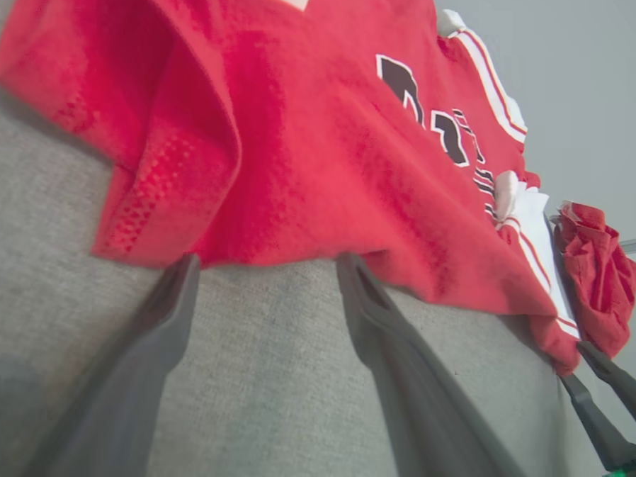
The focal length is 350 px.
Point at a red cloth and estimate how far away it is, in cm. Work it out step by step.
Pixel: (595, 279)
Edge pixels: (587, 205), (624, 344)
Span in pixels = sqrt((624 - 587)**2 + (344 - 205)**2) = 144 px
Actual span ~ 16.8 cm
Distance from the camera = focal length * actual span / span in pixels = 350 * 16.8 / 144 = 40.8 cm
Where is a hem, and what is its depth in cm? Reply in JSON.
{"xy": [245, 236], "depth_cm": 9.7}
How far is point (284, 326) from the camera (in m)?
0.113
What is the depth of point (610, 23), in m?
0.530
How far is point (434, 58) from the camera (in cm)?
22.8
